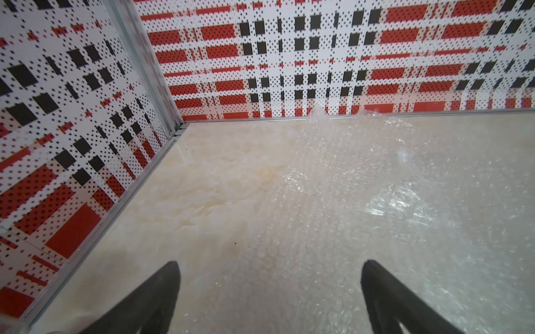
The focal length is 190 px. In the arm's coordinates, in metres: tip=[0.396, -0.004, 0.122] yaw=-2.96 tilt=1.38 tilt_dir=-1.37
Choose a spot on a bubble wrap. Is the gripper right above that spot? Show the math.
Bubble wrap: pixel (333, 188)
Spot straight below the gripper: (282, 332)
Gap right in the image ≈ 0.083 m
Gap up in the image ≈ 0.151 m
Image right, in the arm's axes = (cos(yaw), sin(yaw)) = (cos(-2.96), sin(-2.96)) = (-0.984, -0.181)
Image up, in the arm's axes = (-sin(yaw), cos(yaw)) = (0.181, -0.984)
Move = gap right × image right + gap up × image up = 0.083 × (-0.984, -0.181) + 0.151 × (0.181, -0.984) = (-0.054, -0.164) m
Target = tip + move = (0.396, -0.004) + (-0.054, -0.164) = (0.342, -0.168) m
Length of the move = √((-0.054)² + (-0.164)²) = 0.173 m
Lined up (within 0.02 m)? 0.173 ≥ 0.02, so no
